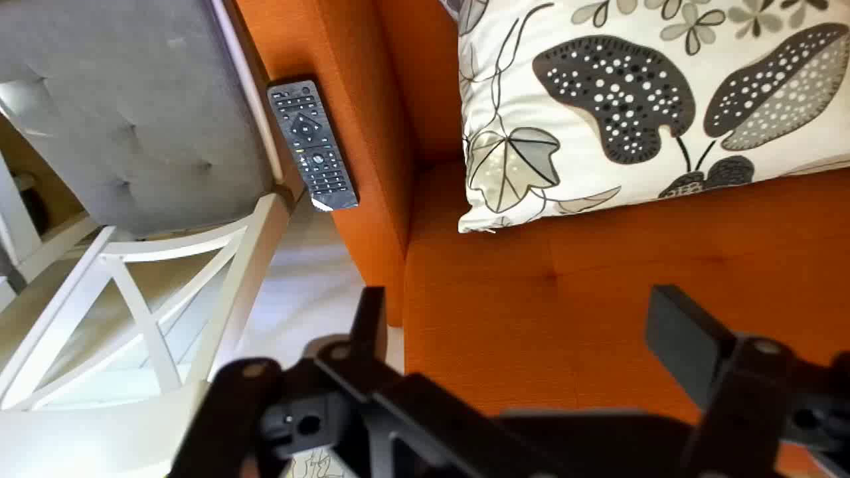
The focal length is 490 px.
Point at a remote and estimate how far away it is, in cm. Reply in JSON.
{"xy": [296, 101], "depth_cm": 49.2}
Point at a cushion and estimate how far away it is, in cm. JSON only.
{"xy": [624, 115], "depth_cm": 48.1}
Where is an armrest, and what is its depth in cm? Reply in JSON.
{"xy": [317, 35], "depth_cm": 48.1}
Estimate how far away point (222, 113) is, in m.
0.75
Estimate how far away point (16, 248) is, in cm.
101.9
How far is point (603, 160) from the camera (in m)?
0.51
